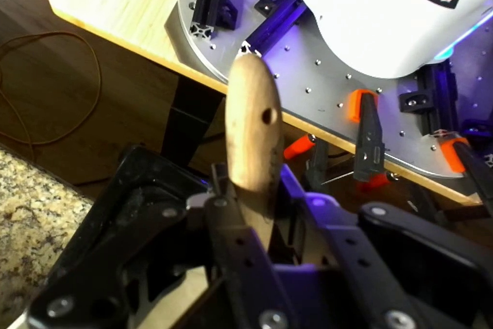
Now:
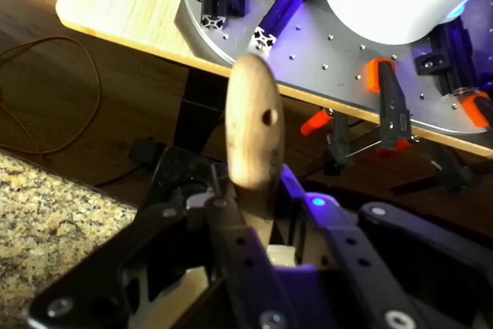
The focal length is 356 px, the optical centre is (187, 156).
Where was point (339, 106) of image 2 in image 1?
[318, 132]
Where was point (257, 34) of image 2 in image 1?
[244, 48]
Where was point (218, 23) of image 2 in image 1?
[207, 32]
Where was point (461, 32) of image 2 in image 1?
[448, 75]
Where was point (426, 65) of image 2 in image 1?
[410, 103]
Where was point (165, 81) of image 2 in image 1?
[166, 91]
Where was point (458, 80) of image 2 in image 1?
[439, 122]
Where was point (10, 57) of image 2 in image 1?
[16, 46]
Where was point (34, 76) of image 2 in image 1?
[37, 67]
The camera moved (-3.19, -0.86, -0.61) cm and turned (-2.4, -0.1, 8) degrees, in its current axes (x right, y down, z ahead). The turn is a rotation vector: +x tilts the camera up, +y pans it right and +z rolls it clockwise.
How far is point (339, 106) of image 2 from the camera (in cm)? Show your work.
Same point in image 1: (318, 132)
Lens distortion: small
Corrected for the turn = (318, 132) rotated by (2.4, 0.1, -8) degrees = (314, 99)
Parallax in x = 314 - 339 = -25 px
Pixels from centre = 314 - 187 = 127 px
Depth = (focal length * move right - pixels from centre * move ahead) / parallax = (356 * (-3.19) - 127 * (-0.61)) / (-25) = (-1135.64 - (-77.47)) / (-25) = -1058.17 / (-25) = 42.3 cm
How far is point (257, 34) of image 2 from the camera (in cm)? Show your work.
Same point in image 1: (244, 48)
Lens distortion: small
Corrected for the turn = (244, 48) rotated by (2.4, 0.1, -8) degrees = (229, 24)
Parallax in x = 229 - 257 = -28 px
Pixels from centre = 229 - 187 = 42 px
Depth = (focal length * move right - pixels from centre * move ahead) / parallax = (356 * (-3.19) - 42 * (-0.61)) / (-28) = (-1135.64 - (-25.62)) / (-28) = -1110.02 / (-28) = 39.6 cm
